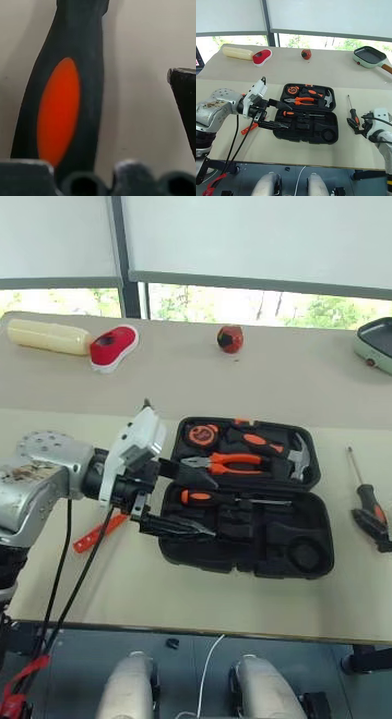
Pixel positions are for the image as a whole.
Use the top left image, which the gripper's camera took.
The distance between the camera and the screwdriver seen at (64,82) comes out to 3.9 inches.
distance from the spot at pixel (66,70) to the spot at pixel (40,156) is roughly 1.1 inches
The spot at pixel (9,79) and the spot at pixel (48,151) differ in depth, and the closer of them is the spot at pixel (48,151).
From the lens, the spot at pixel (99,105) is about 4.0 inches away.
